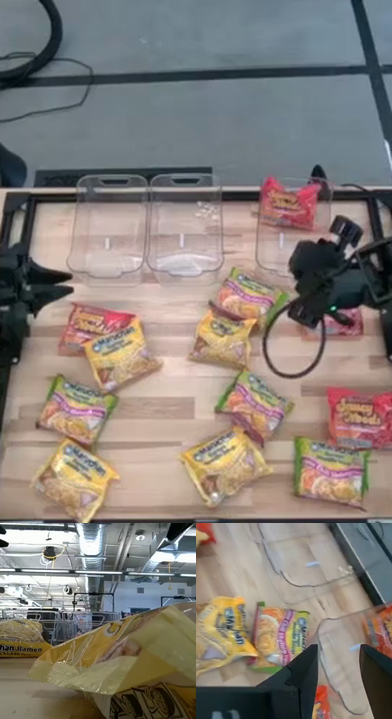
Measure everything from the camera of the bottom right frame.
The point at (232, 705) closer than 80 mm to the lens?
Yes
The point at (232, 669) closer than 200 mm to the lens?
No
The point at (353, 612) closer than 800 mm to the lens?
Yes
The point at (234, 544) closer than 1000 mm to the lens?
Yes
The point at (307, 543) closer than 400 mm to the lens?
No
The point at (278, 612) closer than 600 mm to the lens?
Yes
